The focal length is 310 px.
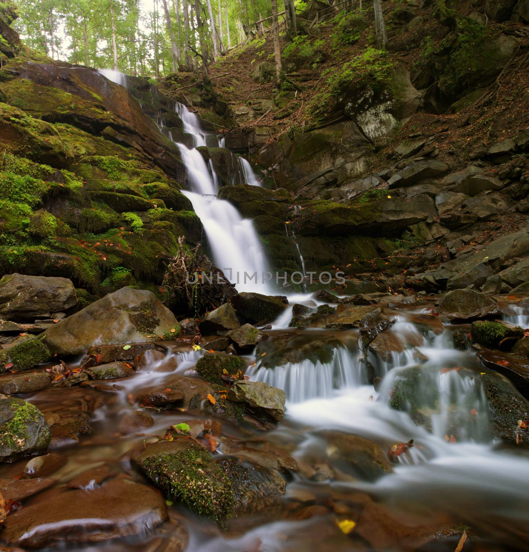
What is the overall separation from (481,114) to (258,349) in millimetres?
13449

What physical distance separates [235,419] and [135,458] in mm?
1272

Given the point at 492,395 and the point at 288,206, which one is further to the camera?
the point at 288,206

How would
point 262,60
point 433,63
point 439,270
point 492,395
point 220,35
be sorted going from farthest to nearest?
1. point 220,35
2. point 262,60
3. point 433,63
4. point 439,270
5. point 492,395

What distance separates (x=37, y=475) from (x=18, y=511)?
431 mm

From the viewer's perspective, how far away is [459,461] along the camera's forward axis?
3.18 meters

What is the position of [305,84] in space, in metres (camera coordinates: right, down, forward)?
(2.61, -12.35, 19.77)

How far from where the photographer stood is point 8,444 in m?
2.43

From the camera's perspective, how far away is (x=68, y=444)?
2793 millimetres

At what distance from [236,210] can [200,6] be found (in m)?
21.8

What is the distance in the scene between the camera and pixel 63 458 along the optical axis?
8.38ft

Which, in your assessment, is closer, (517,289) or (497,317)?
(497,317)

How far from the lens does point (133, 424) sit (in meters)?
3.27

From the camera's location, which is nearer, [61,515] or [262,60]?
[61,515]

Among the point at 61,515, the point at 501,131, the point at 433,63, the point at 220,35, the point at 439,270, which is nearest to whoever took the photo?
the point at 61,515

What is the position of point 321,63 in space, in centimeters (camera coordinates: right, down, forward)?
(372, -1392, 2014)

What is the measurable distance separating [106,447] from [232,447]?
3.78ft

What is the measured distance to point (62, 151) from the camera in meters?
8.23

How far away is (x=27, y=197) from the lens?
680 centimetres

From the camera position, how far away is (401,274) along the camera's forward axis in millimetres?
10352

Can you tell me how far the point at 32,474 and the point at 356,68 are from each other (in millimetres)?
19096

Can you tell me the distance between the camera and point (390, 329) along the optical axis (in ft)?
17.3

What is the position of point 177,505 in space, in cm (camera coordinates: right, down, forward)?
(-61, 160, 215)
